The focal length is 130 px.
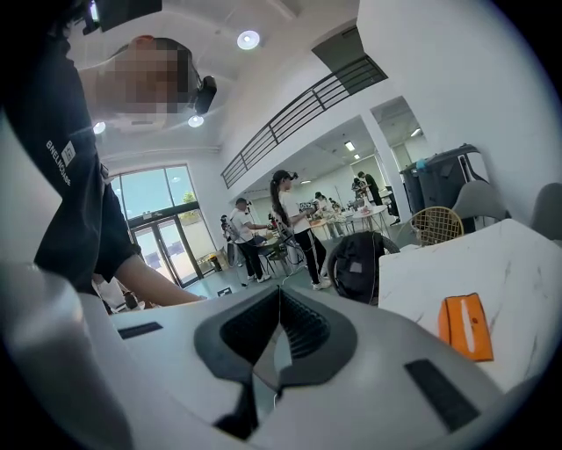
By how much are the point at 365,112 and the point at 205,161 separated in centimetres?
543.8

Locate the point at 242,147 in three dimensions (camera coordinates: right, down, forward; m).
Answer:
(-1.333, -2.532, 4.077)

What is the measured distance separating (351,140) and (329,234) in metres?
3.053

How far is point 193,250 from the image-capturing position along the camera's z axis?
406.6 cm

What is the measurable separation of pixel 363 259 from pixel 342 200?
16.677ft

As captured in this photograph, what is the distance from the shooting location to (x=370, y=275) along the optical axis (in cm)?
79.1

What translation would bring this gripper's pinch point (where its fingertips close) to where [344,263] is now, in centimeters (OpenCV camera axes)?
(49.3, 26.9, 84.4)

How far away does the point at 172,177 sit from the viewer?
3.868 meters

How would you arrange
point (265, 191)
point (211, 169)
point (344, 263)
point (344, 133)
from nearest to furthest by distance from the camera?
point (344, 263) → point (344, 133) → point (211, 169) → point (265, 191)

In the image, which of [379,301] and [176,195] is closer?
[379,301]

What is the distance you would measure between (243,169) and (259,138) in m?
1.223

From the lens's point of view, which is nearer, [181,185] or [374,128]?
[374,128]

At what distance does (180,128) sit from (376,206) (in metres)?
5.671

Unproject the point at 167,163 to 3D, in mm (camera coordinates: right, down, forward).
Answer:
(-4075, -2085, 3619)

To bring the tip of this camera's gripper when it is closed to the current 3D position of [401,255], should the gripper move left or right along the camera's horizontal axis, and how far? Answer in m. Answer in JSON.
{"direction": "right", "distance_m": 0.524}

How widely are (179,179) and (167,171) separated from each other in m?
0.549

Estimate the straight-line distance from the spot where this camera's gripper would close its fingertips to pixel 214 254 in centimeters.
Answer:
479.6

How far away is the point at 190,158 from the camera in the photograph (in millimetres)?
4233

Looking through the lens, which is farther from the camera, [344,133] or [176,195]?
[176,195]

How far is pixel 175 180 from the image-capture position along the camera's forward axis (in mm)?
3931

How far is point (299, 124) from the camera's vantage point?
284.8cm

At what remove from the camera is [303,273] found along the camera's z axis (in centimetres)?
213.3

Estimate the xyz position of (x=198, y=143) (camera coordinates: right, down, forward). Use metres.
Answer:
(-3.212, -2.984, 4.156)

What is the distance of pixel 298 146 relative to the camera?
2930 mm

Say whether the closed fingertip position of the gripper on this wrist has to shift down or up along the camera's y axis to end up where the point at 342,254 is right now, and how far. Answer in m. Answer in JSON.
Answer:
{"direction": "down", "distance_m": 0.217}

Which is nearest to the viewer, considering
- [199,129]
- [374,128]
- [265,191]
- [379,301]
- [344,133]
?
[379,301]

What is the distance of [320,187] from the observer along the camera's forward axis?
583.9 centimetres
